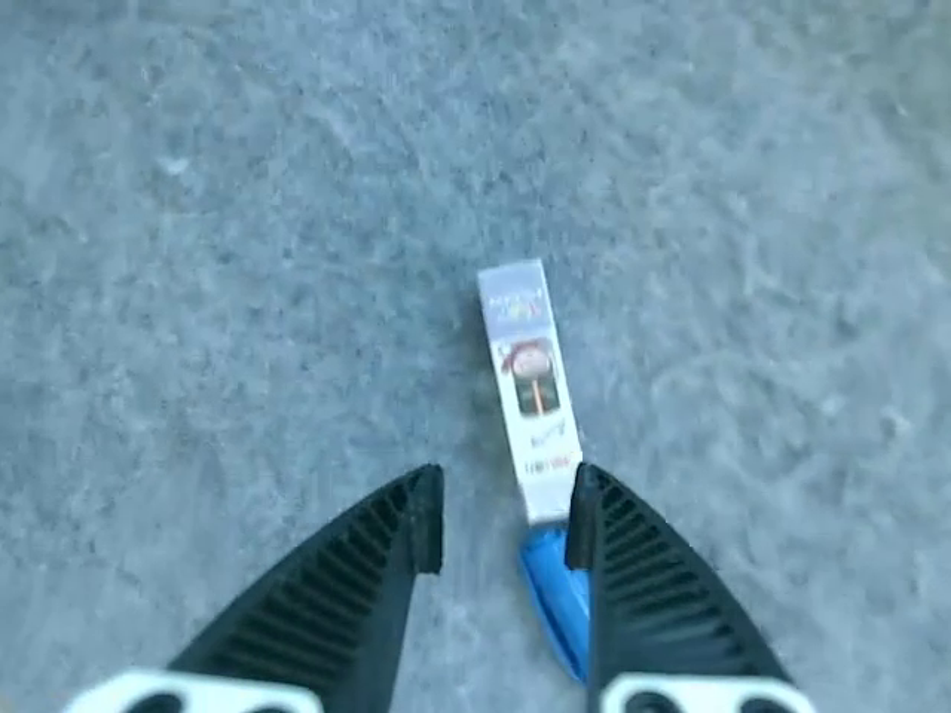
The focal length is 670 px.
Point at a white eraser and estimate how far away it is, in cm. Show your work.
Location: (513, 290)
Edges: (509, 265), (559, 520)
Size in the image = √((559 − 509)² + (520 − 265)²) = 260 px
Actual size ≈ 6.2 cm
Depth = focal length × actual size ÷ size in the image = 670 × 6.2 ÷ 260 = 16.0 cm
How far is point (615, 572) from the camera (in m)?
0.098
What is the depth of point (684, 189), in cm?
17.6
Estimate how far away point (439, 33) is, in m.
0.180
